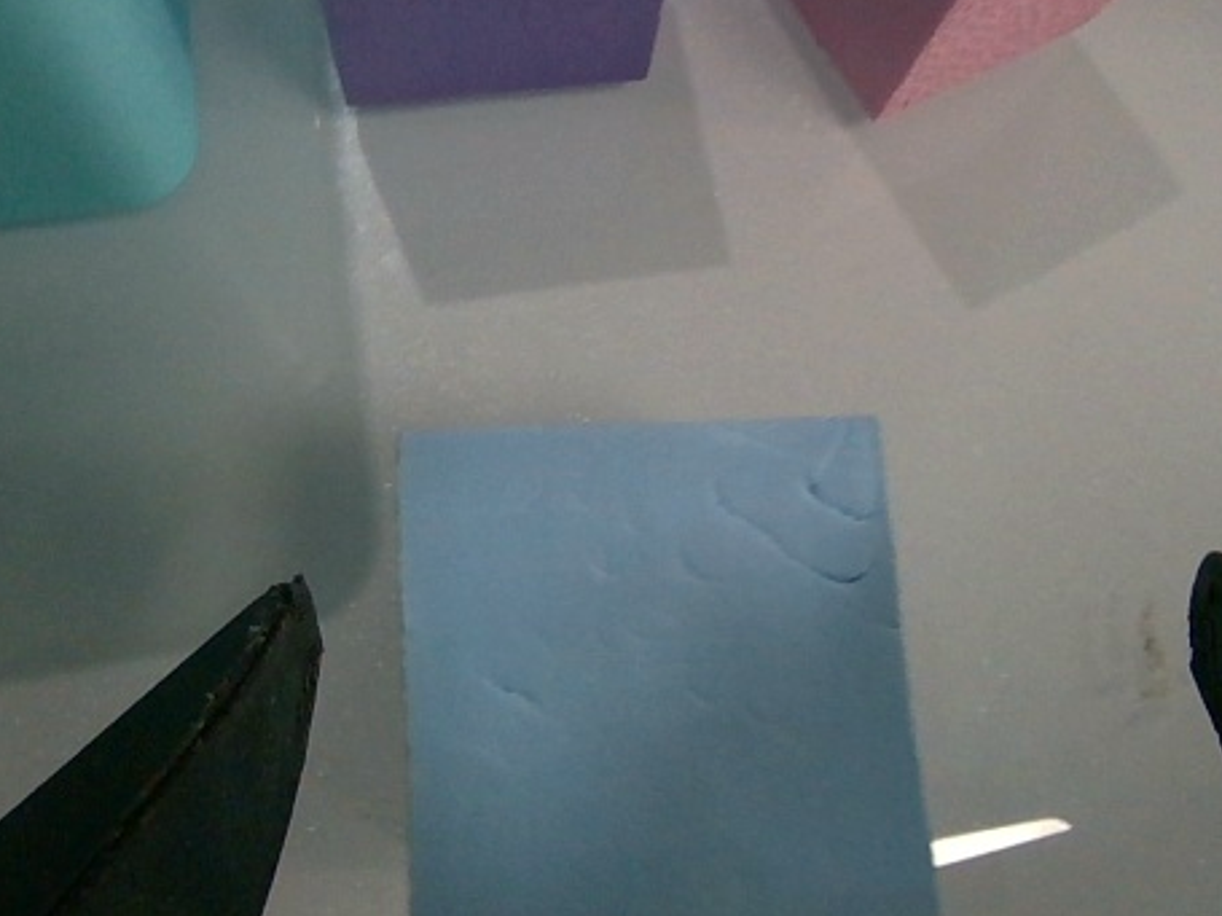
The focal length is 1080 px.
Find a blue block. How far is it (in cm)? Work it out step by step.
Pixel: (662, 734)
Endpoints: (409, 702), (902, 678)
Size in the image = √((902 - 409)² + (702 - 678)²) = 494 px
Actual size ≈ 5.7 cm
Depth = focal length × actual size / size in the image = 1080 × 5.7 / 494 = 12.5 cm
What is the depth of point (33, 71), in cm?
14.3
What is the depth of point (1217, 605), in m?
0.097
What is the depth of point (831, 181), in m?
0.219
